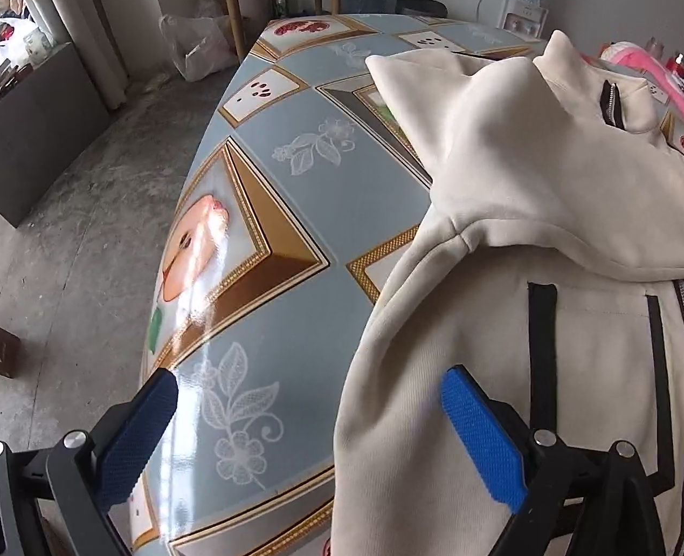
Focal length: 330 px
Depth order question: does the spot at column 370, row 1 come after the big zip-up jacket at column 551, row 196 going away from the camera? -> yes
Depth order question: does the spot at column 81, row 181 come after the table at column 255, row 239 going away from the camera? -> yes
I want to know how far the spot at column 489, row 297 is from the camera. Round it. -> Approximately 14 cm.
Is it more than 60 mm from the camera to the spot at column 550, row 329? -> yes
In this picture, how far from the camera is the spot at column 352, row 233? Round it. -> Its depth is about 16 cm.
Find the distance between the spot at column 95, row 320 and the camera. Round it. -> Maybe 63 cm.
